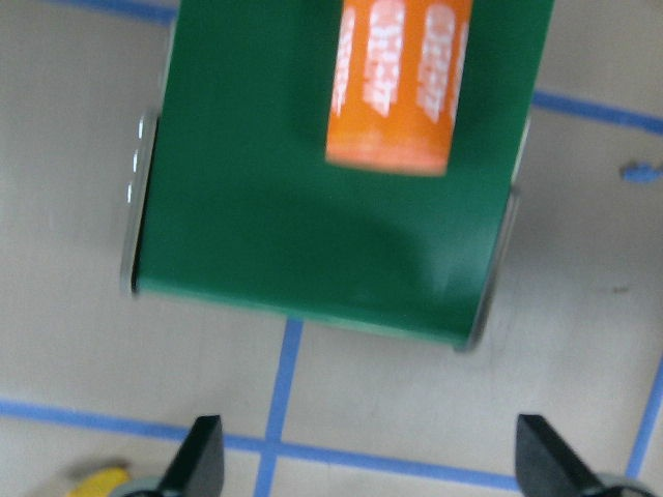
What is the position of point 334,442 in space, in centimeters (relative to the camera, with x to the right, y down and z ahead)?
(-0.1, 12.0, 29.5)

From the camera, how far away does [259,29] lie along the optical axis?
0.189 meters

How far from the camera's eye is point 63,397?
27.8cm

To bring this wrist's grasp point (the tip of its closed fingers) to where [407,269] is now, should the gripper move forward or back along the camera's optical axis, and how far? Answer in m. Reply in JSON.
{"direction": "forward", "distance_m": 0.048}

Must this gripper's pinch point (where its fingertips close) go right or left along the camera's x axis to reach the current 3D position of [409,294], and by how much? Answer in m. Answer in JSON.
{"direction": "right", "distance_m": 0.021}

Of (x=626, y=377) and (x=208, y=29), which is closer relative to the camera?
(x=208, y=29)

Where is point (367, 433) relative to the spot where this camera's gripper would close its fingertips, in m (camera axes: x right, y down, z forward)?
(0.007, 0.056, 0.136)

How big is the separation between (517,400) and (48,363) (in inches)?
11.11

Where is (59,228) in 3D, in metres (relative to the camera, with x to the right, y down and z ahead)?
(-0.153, -0.011, 0.265)

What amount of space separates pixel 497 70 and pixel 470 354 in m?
0.170

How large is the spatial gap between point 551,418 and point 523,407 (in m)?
0.021

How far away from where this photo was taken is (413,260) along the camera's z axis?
0.208 m

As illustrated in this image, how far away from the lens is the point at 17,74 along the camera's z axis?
252 mm

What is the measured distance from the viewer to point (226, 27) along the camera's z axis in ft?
0.616

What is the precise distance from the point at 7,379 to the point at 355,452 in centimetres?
20.9

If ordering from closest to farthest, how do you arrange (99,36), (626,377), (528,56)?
1. (528,56)
2. (99,36)
3. (626,377)

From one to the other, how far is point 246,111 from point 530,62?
11.9 centimetres

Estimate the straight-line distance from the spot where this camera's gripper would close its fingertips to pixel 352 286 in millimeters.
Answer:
63

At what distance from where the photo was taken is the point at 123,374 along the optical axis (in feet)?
0.914

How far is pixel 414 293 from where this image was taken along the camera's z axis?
0.210 metres

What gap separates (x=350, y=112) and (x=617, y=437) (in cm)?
28.2

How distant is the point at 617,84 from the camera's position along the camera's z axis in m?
0.278

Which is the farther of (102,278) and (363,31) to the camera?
(102,278)

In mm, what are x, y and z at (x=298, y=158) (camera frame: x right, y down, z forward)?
(-15, -37, 198)

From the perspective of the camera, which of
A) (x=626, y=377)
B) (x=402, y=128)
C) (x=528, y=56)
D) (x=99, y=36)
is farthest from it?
(x=626, y=377)

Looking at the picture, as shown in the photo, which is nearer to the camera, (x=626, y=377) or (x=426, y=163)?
(x=426, y=163)

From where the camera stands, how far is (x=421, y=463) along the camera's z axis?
0.991ft
